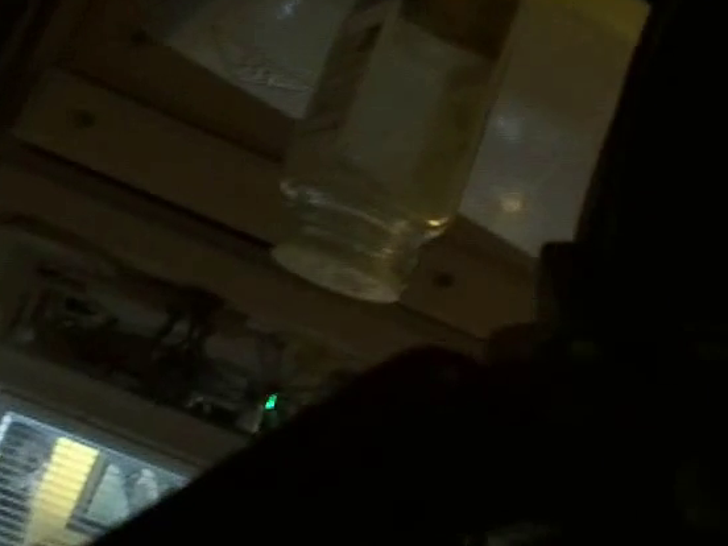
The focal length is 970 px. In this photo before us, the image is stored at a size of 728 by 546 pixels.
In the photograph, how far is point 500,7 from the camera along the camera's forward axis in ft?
0.960

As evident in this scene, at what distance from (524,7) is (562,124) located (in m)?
0.081

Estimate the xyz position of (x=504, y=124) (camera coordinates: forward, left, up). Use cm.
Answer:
(39.0, -5.7, 6.1)

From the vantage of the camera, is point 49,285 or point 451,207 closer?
point 451,207

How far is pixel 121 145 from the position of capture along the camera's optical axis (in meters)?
1.776

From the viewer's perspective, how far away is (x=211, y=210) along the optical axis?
185.2cm

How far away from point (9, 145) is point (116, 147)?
0.184 metres

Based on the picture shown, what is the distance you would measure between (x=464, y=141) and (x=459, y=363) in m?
0.178

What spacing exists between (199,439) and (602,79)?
2105 millimetres

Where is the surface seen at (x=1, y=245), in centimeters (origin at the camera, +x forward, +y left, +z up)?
(182.6, 66.7, 5.3)

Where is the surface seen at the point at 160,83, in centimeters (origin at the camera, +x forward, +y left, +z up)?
(178.7, 37.5, 35.1)

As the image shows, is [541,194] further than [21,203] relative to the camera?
No

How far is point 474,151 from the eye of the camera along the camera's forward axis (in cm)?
29.5

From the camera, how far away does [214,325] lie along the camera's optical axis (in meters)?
2.081

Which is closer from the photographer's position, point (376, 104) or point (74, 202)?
point (376, 104)

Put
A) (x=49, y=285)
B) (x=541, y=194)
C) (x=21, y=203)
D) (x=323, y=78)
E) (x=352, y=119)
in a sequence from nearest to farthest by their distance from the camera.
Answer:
(x=352, y=119) < (x=323, y=78) < (x=541, y=194) < (x=21, y=203) < (x=49, y=285)

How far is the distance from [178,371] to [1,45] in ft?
2.699

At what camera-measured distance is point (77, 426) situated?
2263 millimetres

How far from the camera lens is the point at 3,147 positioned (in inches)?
68.86

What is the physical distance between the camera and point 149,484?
2345 millimetres

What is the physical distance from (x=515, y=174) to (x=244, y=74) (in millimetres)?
132

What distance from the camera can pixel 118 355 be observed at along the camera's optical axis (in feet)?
7.157

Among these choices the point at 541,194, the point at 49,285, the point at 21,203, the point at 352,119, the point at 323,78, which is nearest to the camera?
the point at 352,119
